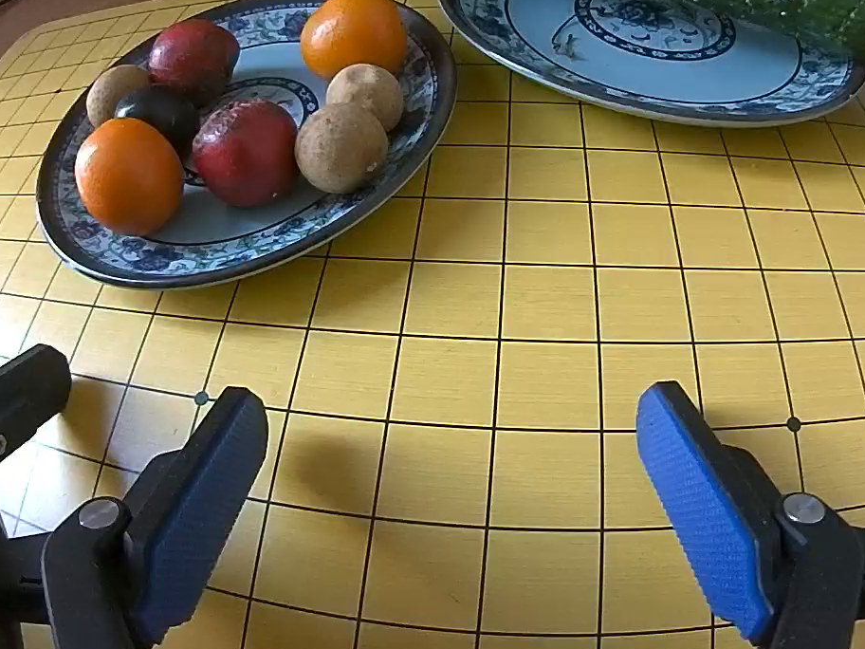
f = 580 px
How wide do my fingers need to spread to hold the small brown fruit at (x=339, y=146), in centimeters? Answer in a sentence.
It's about 2.4 centimeters across.

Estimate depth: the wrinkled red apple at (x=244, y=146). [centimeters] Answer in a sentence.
The depth is 14.5 centimeters.

